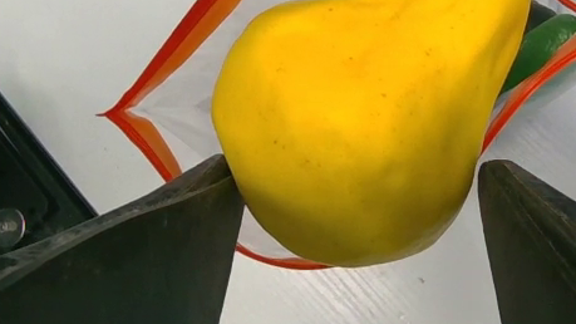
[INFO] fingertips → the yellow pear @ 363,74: 0.040 m
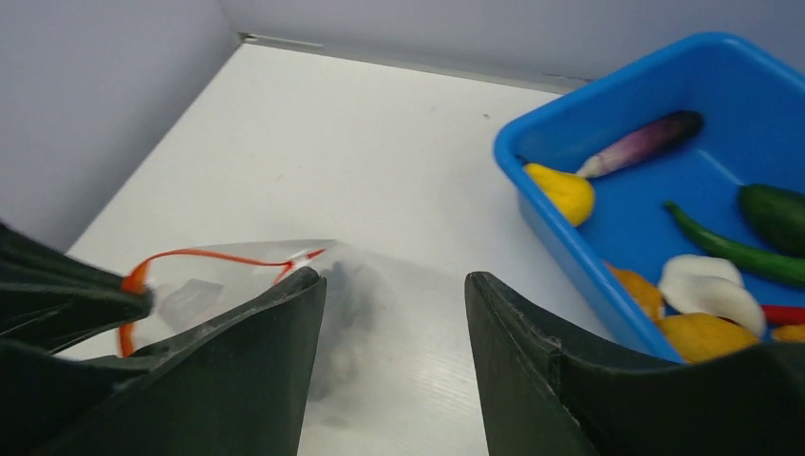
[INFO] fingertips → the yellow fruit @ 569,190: 0.363 m
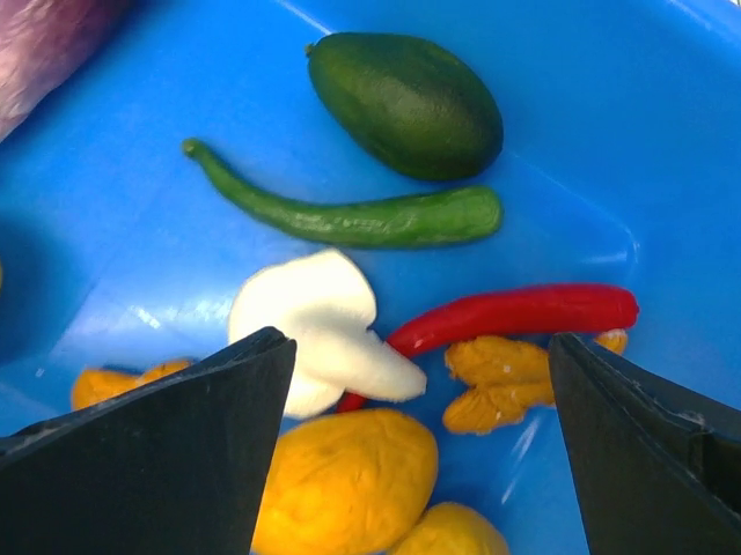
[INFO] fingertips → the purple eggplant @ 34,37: 0.218 m
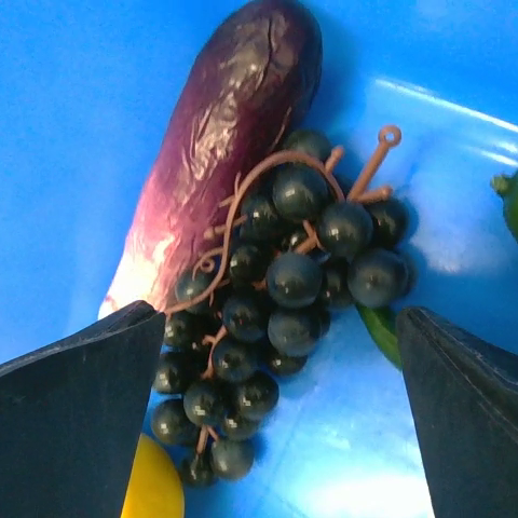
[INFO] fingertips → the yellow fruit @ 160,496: 0.095 m
